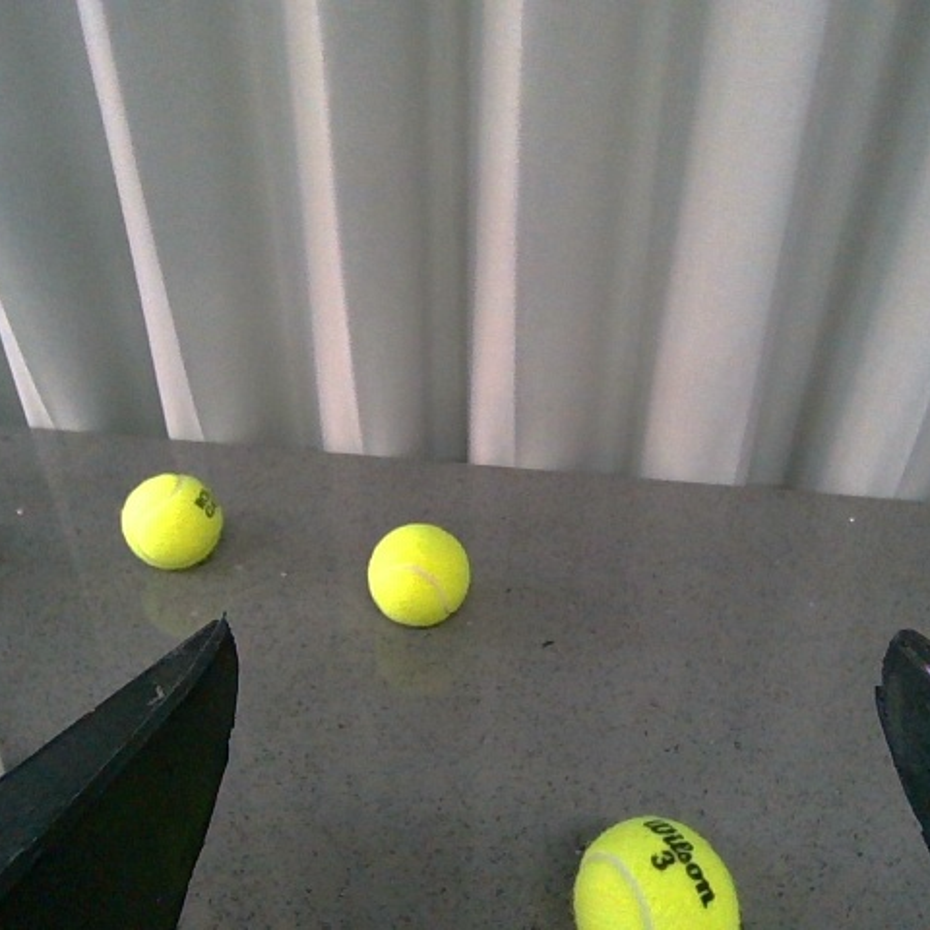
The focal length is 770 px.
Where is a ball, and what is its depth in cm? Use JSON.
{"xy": [657, 876], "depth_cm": 30.0}
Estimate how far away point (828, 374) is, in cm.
67.5
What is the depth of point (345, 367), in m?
0.69
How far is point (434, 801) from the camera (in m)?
0.41
